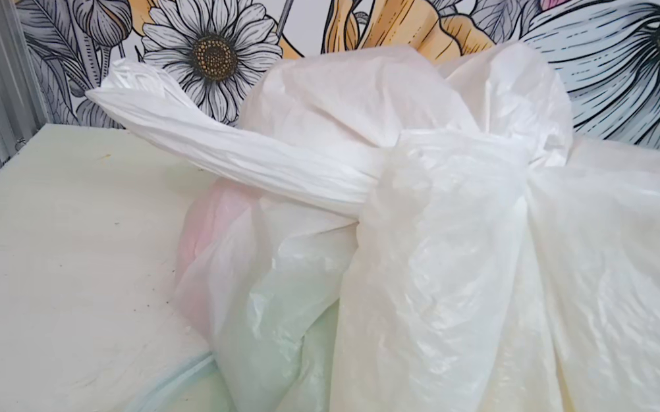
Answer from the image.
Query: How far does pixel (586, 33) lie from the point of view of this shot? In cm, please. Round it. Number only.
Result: 42
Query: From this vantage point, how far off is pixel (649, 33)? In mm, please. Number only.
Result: 422
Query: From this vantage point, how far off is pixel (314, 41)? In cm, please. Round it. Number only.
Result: 42
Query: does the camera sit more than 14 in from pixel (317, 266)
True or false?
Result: false
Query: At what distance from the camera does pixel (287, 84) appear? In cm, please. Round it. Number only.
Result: 21
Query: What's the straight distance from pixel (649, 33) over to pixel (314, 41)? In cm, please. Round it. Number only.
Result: 30
